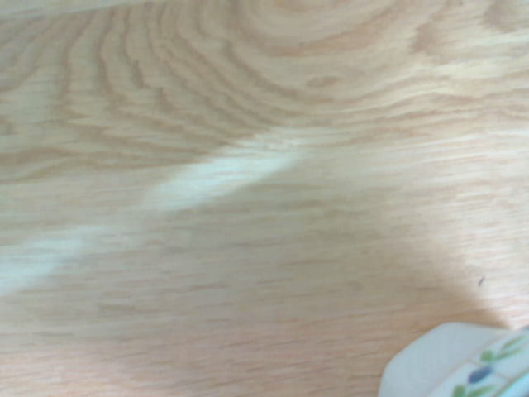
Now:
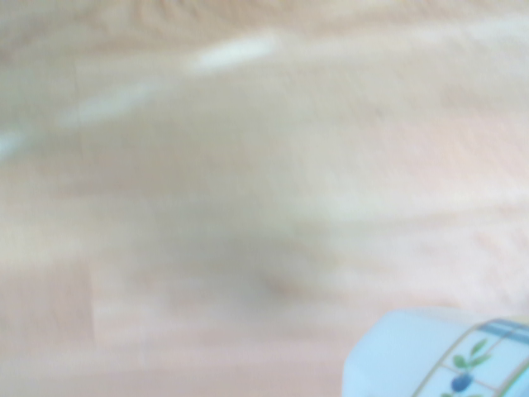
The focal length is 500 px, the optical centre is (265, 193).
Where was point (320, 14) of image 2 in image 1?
[375, 115]
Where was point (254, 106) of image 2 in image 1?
[268, 268]
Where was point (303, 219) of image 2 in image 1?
out of view
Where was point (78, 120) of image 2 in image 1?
out of view
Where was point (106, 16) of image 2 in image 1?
[21, 122]
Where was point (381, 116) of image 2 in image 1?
[475, 284]
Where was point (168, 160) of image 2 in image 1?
[127, 364]
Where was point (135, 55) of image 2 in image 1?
[72, 186]
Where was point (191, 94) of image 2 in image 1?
[165, 251]
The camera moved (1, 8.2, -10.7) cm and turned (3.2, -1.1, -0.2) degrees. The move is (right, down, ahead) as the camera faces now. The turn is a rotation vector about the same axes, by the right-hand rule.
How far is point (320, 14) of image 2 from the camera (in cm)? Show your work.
Match in image 1: (375, 115)
Lens distortion: small
With the camera's turn undone = (375, 115) rotated by (-3.2, 1.1, 0.2) degrees = (385, 144)
Disparity in y = 144 - 14 = 130 px
Pixels from centre = 144 - 193 = -49 px
Depth = (focal length * move down - pixels from centre * move ahead) / disparity = (500 * 8.2 - (-49) * (-10.7)) / 130 = (4100 - 524.3) / 130 = 3575.7 / 130 = 27.5 cm
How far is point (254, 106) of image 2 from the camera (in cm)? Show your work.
Match in image 1: (268, 268)
Lens distortion: small
With the camera's turn undone = (268, 268) rotated by (-3.2, 1.1, 0.2) degrees = (277, 297)
Disparity in y = 297 - 106 = 191 px
Pixels from centre = 297 - 193 = 104 px
Depth = (focal length * move down - pixels from centre * move ahead) / disparity = (500 * 8.2 - 104 * (-10.7)) / 191 = (4100 - (-1112.8)) / 191 = 5212.8 / 191 = 27.3 cm
